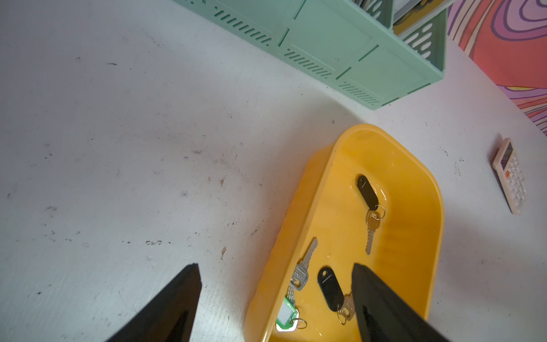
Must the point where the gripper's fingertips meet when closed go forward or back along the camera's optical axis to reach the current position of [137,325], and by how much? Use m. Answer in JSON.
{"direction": "back", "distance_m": 0.035}

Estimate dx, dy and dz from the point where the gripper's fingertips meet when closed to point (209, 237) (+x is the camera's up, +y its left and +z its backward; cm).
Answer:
(-1.0, 6.1, -8.4)

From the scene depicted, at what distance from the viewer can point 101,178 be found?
0.504ft

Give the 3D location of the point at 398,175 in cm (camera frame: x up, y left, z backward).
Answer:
(-0.7, -14.8, -22.7)

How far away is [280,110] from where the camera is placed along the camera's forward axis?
220 millimetres

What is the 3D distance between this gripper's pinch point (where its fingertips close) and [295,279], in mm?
124

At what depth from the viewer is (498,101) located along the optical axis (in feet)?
1.440

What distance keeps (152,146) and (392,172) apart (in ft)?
0.847

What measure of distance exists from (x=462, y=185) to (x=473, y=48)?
298 mm

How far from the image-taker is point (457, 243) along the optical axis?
32.5 cm

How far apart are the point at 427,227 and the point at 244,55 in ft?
0.907

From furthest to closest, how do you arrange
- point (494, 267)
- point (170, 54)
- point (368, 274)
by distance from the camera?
1. point (494, 267)
2. point (170, 54)
3. point (368, 274)

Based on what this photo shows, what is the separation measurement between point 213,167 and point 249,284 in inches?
4.45

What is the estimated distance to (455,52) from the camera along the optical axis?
38.5 cm

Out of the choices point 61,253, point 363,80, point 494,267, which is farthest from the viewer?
point 494,267

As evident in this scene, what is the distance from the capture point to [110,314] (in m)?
0.147

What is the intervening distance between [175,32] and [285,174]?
17.2 cm

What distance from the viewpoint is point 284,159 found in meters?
0.216

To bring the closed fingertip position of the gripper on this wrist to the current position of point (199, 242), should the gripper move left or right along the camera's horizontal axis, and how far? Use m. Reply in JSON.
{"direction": "left", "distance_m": 0.068}

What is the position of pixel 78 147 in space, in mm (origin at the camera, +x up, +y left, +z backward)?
(15, 154, -150)

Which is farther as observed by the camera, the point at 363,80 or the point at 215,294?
the point at 363,80

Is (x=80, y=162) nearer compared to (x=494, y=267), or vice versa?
(x=80, y=162)

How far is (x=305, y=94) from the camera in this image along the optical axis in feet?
0.771

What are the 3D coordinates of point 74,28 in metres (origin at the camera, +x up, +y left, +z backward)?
(0.108, 0.164, -0.157)

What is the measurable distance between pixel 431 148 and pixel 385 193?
144 mm

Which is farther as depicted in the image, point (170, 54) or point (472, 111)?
point (472, 111)

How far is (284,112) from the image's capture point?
22.2 cm
